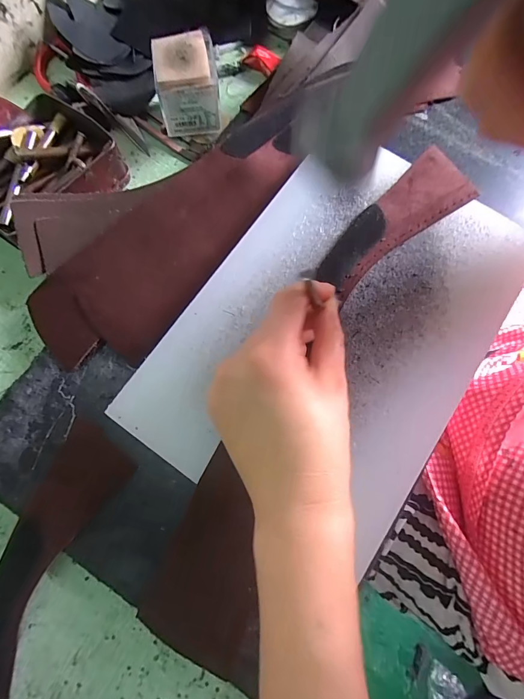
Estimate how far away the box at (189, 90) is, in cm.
33.7
